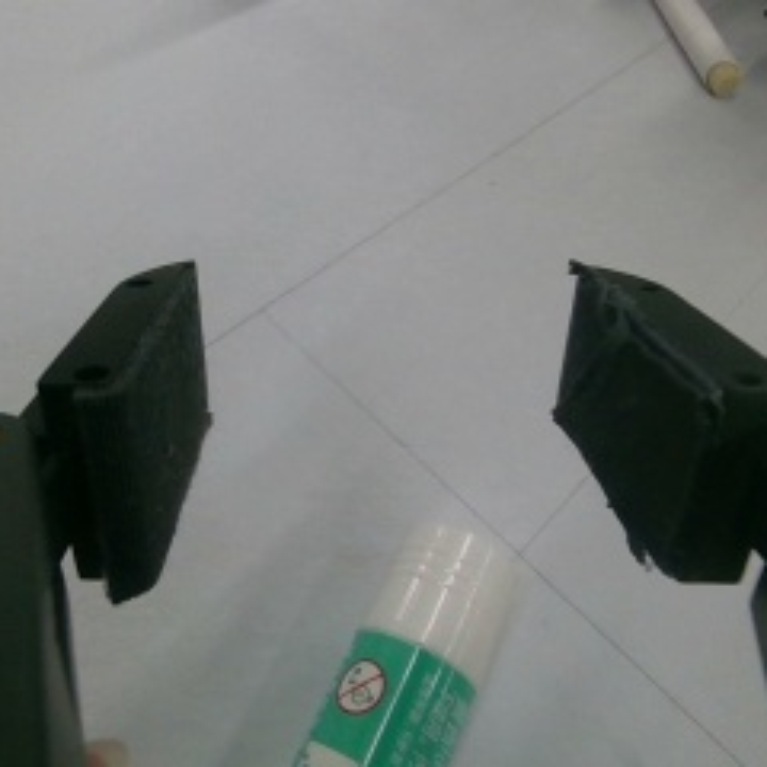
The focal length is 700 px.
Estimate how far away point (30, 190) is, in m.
0.204
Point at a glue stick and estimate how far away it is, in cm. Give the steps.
Pixel: (391, 717)
Edge pixels: (358, 637), (474, 692)
Size in pixels = sqrt((474 - 358)**2 + (692 - 637)**2) = 128 px
Physical size ~ 2.3 cm
Depth = focal length * physical size / size in pixels = 700 * 2.3 / 128 = 12.6 cm
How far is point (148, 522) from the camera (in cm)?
8.4
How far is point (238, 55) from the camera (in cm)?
24.9
